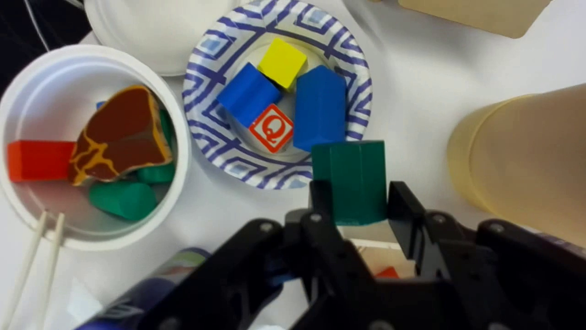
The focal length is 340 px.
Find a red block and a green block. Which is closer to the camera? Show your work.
Red block: at (41, 160), depth ~ 25.2 cm
Green block: at (352, 180), depth ~ 16.8 cm
Comparison: 16.8 < 25.2
Closer to the camera: green block
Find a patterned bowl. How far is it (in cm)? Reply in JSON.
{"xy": [198, 87], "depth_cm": 26.7}
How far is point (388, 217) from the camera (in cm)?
16.6
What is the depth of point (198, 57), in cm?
26.3
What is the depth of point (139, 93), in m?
0.254
